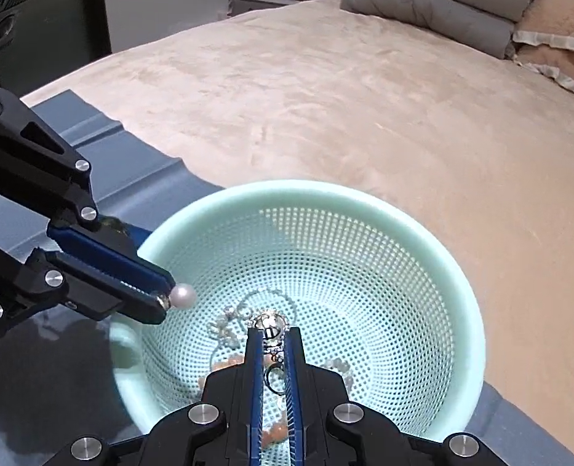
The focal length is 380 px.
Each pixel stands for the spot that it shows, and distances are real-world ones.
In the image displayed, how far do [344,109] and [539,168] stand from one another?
12.02 inches

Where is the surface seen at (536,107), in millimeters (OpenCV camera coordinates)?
(537, -272, 651)

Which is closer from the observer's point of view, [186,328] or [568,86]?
[186,328]

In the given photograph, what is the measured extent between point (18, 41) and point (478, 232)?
1800 mm

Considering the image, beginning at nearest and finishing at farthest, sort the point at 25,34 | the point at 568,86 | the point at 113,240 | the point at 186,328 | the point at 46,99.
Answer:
the point at 113,240 → the point at 186,328 → the point at 46,99 → the point at 568,86 → the point at 25,34

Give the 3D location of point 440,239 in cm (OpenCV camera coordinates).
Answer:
(14.6, 0.5, 33.9)

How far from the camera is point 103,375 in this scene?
23.1 cm

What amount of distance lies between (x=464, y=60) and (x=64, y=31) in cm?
163.0

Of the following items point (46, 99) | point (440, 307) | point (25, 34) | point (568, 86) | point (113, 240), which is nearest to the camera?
point (113, 240)

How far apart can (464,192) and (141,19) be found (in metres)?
1.868

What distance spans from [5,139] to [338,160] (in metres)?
0.343

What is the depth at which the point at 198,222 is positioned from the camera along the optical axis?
237 millimetres

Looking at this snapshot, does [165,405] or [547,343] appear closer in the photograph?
[165,405]

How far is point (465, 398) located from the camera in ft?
0.532

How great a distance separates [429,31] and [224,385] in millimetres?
1224

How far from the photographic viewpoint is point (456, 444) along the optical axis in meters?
0.064

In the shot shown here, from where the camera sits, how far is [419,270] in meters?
0.240

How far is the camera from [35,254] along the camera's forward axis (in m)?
0.127

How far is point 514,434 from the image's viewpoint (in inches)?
8.05

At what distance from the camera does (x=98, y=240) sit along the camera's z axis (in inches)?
5.90

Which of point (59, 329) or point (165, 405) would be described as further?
point (59, 329)

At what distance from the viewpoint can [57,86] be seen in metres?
0.604

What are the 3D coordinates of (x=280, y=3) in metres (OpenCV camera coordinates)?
(-0.013, -0.959, 1.375)
